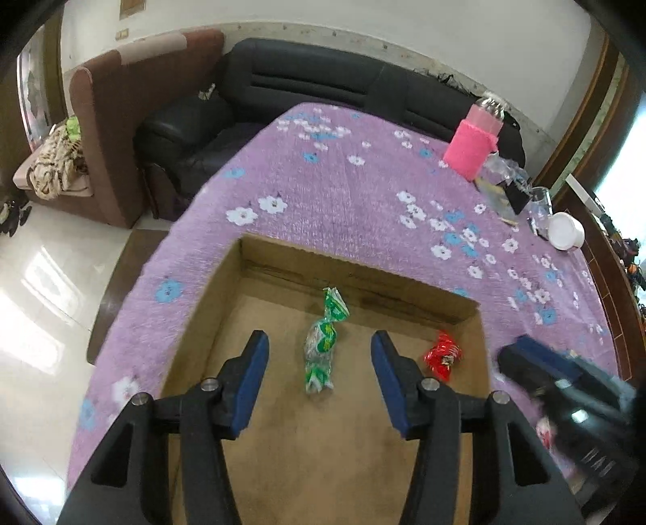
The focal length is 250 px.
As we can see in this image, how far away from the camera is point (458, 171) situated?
0.389 m

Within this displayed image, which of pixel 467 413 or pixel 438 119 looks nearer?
pixel 467 413

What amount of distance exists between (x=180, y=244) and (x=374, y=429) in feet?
0.689

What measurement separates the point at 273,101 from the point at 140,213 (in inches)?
35.58

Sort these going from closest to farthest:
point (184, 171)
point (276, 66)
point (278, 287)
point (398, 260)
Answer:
1. point (278, 287)
2. point (398, 260)
3. point (184, 171)
4. point (276, 66)

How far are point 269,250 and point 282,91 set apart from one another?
126.3 cm

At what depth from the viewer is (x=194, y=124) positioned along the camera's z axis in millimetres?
836

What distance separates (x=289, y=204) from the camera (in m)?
0.242

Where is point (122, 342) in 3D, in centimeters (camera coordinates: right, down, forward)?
(-14.3, 5.1, 13.3)

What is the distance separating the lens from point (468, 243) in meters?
0.286

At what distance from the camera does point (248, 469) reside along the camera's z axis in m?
0.112

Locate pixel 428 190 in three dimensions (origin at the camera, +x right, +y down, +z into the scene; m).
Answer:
(0.164, -0.123, 0.337)

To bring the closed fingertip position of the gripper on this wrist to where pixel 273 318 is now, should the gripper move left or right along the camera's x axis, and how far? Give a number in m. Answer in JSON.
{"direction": "left", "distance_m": 0.034}

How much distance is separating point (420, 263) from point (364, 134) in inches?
11.40

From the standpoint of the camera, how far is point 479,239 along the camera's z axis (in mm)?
302

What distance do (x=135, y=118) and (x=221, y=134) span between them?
17.49 inches

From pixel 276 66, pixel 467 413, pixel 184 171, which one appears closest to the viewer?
pixel 467 413

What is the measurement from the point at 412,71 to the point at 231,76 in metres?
0.983

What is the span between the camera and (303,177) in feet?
0.903

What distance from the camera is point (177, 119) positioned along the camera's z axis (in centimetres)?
78.9

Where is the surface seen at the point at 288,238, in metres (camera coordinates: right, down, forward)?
(-0.028, -0.029, 0.215)

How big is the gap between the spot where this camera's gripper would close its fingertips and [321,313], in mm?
54

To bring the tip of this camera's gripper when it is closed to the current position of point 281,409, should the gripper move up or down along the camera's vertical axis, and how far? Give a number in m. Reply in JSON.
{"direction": "down", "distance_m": 0.052}

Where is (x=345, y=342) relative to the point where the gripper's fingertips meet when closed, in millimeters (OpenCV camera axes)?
(19, 16, 45)

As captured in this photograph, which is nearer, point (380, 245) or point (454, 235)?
point (380, 245)

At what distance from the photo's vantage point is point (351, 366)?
0.548ft
